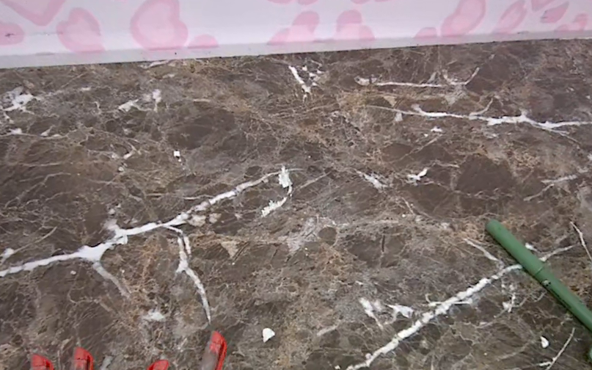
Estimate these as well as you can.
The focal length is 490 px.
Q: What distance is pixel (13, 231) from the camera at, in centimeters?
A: 35.9
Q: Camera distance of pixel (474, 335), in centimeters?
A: 39.2
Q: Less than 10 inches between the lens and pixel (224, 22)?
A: No
